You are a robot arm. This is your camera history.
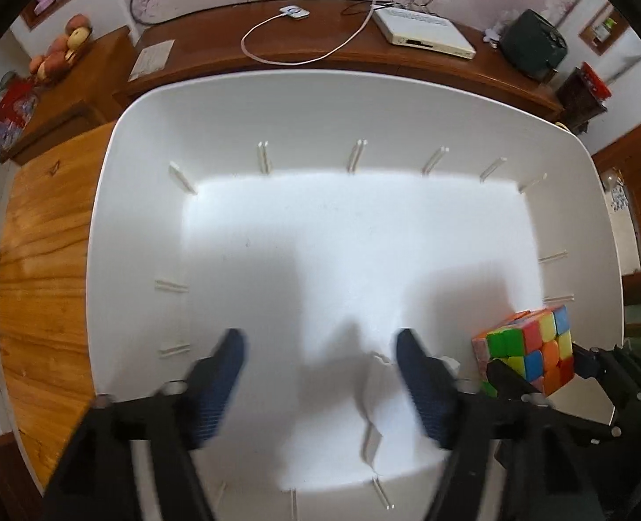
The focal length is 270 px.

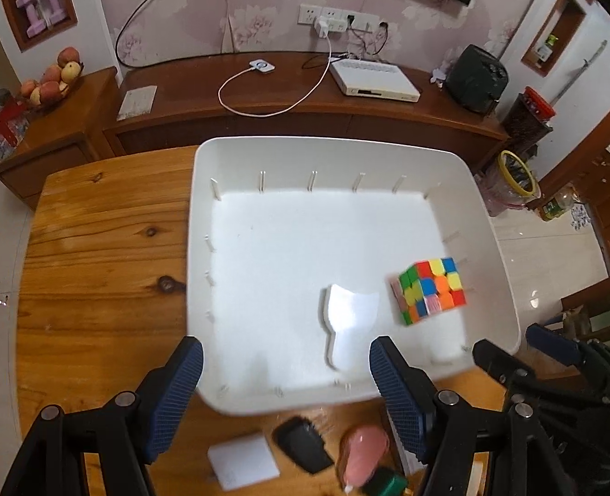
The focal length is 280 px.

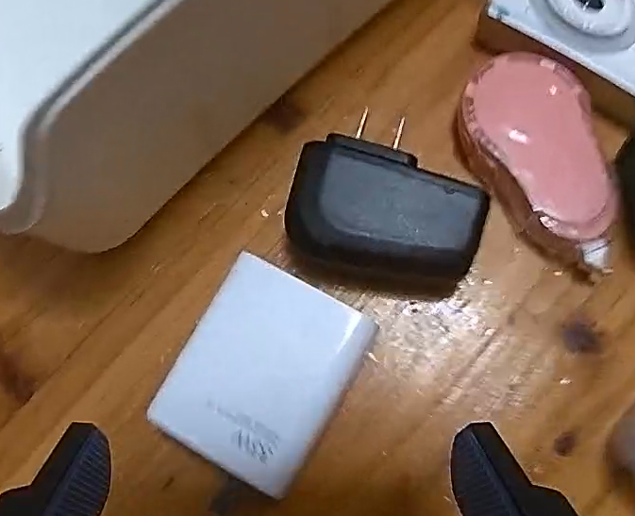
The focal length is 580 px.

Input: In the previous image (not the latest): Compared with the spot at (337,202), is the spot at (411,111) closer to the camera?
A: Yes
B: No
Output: B
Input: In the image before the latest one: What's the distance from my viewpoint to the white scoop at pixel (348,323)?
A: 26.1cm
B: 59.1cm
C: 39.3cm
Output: A
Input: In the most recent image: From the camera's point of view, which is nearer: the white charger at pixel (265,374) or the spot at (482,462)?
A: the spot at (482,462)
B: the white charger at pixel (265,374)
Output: A
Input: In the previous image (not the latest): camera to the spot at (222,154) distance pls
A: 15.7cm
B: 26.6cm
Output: B
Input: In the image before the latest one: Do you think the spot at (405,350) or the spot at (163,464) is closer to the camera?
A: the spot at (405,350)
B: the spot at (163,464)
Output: B
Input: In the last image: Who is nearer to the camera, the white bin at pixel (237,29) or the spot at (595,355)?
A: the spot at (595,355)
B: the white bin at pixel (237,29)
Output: B
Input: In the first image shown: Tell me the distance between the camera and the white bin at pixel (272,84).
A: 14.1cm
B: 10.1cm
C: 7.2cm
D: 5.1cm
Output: B
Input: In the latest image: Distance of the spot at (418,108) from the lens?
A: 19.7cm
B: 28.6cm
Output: A
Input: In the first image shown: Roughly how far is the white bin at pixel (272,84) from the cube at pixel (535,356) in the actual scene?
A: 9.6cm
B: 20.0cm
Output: B
